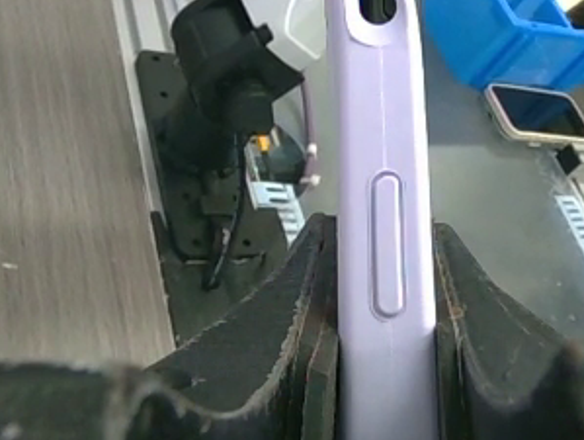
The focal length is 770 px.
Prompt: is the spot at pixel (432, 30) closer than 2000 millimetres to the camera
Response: yes

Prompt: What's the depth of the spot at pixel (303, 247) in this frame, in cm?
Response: about 12.2 centimetres

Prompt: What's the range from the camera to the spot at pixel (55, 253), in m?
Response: about 0.528 metres

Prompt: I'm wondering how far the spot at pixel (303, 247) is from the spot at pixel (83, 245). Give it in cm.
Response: about 44.2 centimetres

